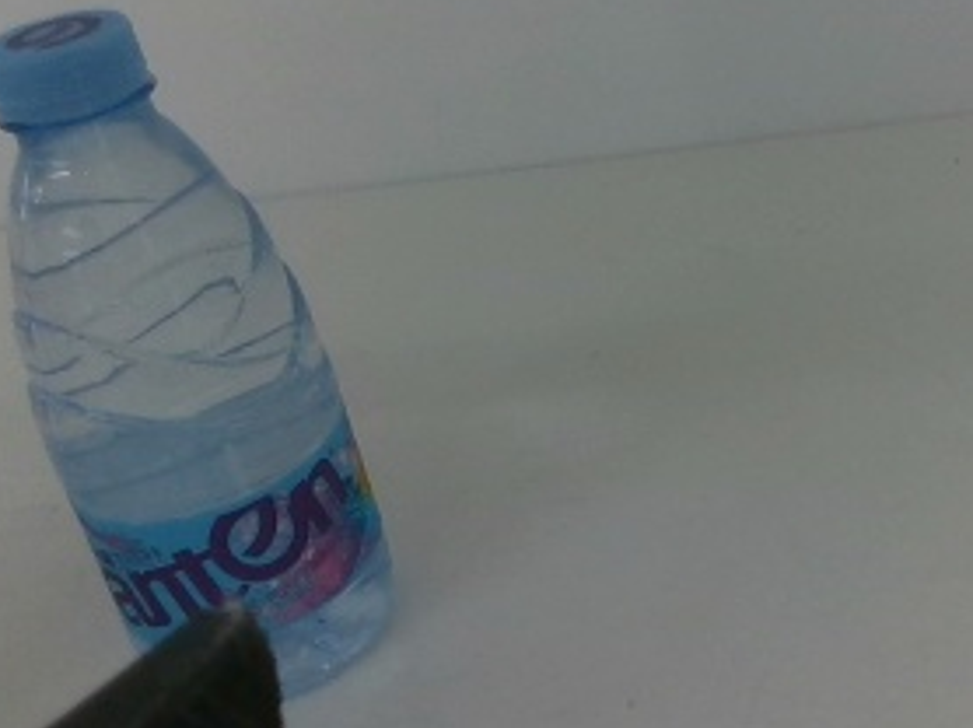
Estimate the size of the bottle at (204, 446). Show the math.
Actual size ≈ 16.5 cm
Edge pixels: (36, 24), (302, 690)
Apparent size = √((302 - 36)² + (690 - 24)²) = 717 px
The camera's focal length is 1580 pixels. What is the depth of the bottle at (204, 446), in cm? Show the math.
Depth = focal length · actual size / apparent size = 1580 · 16.5 / 717 = 36.4 cm
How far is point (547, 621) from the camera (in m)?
0.39
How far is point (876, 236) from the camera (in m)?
0.56
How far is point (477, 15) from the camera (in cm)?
61.9
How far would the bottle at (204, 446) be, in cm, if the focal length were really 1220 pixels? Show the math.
Depth = focal length · actual size / apparent size = 1220 · 16.5 / 717 = 28.1 cm
